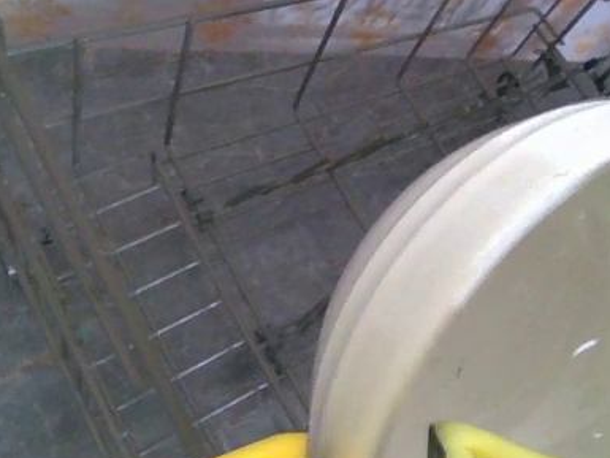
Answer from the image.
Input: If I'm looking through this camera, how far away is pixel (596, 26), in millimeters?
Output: 662 mm
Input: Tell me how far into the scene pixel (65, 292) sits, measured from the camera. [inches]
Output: 16.8 in
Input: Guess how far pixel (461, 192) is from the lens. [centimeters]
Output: 8.8 cm
